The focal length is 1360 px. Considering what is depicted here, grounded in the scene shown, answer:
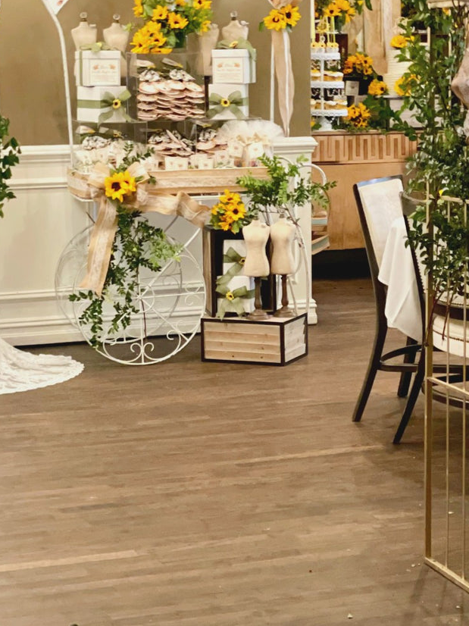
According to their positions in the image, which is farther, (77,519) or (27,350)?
(27,350)

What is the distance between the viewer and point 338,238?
347 inches

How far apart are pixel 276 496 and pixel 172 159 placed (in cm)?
238

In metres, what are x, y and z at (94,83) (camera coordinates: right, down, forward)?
(-0.66, -1.08, 6.36)

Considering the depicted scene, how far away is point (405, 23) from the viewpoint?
11.6 feet

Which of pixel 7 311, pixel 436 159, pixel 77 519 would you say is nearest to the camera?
pixel 436 159

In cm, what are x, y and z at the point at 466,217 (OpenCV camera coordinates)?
(59, -24, 344)

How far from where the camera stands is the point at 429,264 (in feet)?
11.9

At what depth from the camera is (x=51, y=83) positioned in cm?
664

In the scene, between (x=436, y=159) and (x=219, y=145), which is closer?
(x=436, y=159)

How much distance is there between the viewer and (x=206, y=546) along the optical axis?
392 cm

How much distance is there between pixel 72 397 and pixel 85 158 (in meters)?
1.26

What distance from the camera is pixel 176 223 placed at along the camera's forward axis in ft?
22.6

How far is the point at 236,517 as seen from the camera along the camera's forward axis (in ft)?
13.6

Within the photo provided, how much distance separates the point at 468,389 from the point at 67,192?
97.7 inches

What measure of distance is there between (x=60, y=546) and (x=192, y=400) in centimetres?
176

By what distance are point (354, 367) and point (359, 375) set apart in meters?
0.17

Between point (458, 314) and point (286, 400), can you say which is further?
point (286, 400)

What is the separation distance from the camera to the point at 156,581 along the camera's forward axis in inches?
144

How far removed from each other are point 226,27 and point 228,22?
292 mm

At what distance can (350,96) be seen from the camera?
9360 mm

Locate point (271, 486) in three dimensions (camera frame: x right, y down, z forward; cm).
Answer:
(12, 57, 446)

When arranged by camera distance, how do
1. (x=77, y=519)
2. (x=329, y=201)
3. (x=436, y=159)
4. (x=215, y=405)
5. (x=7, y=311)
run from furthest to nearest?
(x=329, y=201) > (x=7, y=311) > (x=215, y=405) > (x=77, y=519) > (x=436, y=159)
